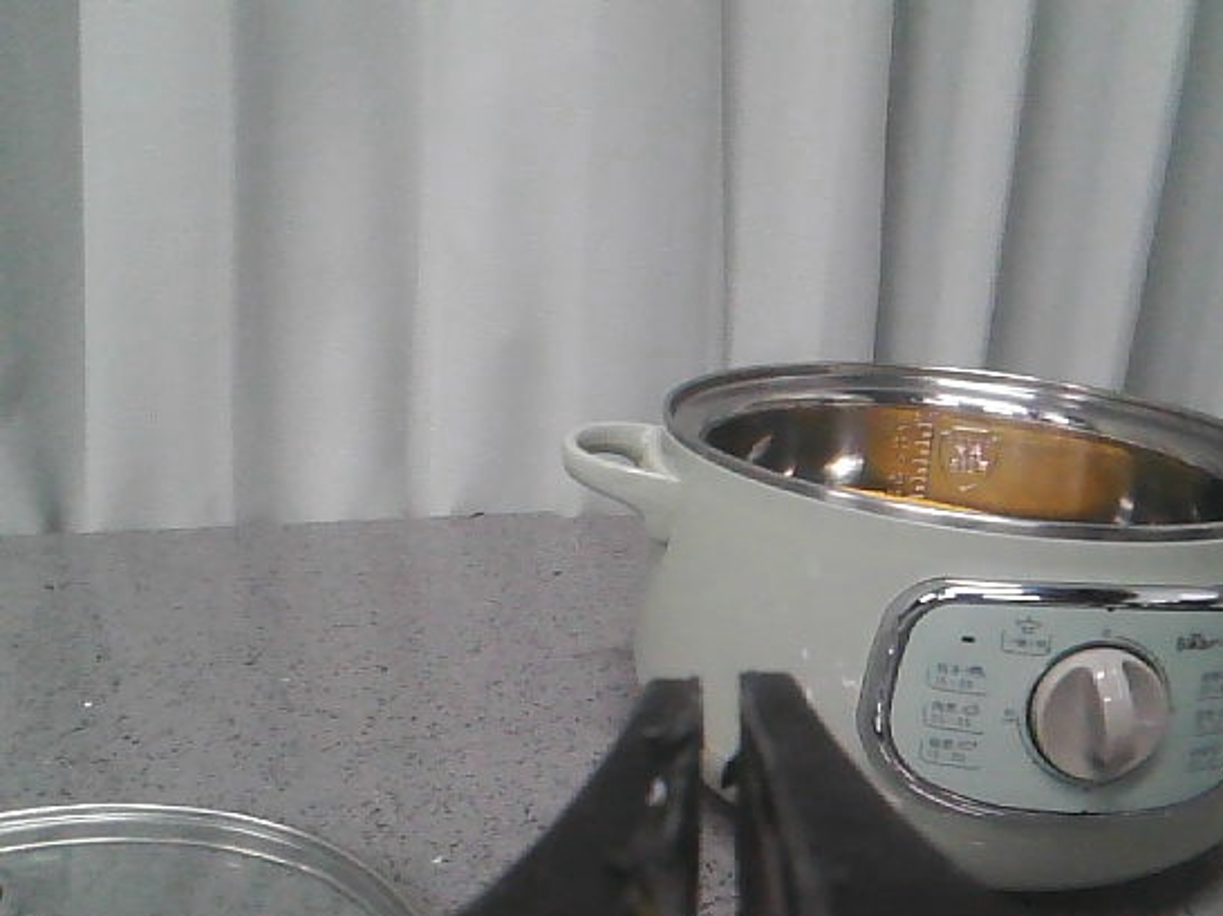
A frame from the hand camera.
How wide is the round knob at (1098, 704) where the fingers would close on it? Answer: My estimate is 1.6 inches.
